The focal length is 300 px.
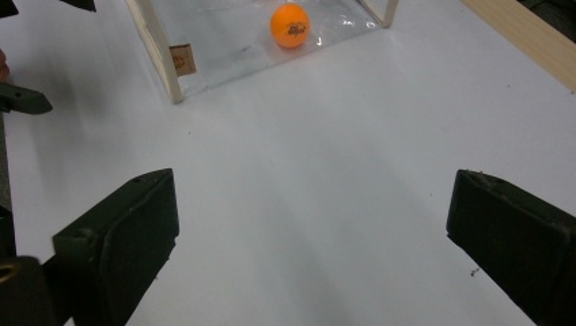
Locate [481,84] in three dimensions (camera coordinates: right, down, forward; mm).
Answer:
(194, -78, 291)

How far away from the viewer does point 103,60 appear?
30.2cm

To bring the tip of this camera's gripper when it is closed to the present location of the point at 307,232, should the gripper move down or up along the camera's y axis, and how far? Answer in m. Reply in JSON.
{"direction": "down", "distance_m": 0.044}

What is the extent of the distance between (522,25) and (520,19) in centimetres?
1.0

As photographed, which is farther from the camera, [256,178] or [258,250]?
[256,178]

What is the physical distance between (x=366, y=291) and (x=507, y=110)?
0.220 m

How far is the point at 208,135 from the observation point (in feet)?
0.858

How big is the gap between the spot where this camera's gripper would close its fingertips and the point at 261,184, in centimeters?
13.2

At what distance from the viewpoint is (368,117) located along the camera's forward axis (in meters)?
0.272

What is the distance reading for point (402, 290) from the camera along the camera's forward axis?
20.5 cm

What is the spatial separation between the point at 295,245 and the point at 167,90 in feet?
0.615

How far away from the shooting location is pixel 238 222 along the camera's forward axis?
0.742ft

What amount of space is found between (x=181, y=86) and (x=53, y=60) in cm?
14.1

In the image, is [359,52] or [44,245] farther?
[359,52]

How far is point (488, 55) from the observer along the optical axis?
310 mm

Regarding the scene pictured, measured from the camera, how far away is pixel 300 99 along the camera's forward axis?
281 mm

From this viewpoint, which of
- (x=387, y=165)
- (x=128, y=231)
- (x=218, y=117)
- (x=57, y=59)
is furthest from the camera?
(x=57, y=59)

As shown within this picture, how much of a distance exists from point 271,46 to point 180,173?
16.5cm

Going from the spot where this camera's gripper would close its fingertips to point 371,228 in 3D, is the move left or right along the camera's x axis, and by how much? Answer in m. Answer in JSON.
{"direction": "right", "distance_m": 0.056}

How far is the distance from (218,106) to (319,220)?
0.464ft

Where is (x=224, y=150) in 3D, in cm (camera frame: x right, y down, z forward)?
(-5.4, -1.2, 25.5)

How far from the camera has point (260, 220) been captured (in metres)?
0.227

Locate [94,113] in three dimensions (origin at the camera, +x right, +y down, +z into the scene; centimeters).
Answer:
(-17.8, -4.6, 27.1)

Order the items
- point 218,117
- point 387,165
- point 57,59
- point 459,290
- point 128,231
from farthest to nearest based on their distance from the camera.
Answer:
point 57,59 > point 218,117 > point 387,165 > point 459,290 > point 128,231

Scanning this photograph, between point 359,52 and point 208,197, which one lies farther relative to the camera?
point 359,52

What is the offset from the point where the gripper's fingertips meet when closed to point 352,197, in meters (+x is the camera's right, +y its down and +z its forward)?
(0.044, 0.019, 0.124)

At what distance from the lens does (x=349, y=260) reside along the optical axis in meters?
0.214
